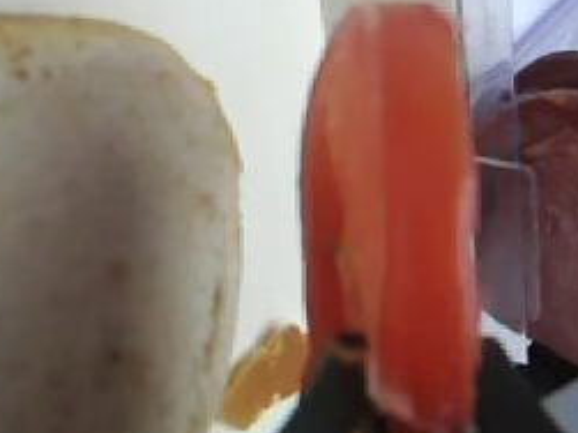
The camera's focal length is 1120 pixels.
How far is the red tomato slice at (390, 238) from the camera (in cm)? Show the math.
Real size ≈ 3.6 cm
Endpoints: (390, 5), (390, 415)
Size in pixels = 415 − 5 = 410 px
Depth = focal length × real size ÷ size in pixels = 1120 × 3.6 ÷ 410 = 9.8 cm
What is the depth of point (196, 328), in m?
0.167
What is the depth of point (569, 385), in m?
0.397
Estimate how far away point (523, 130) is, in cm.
23.7
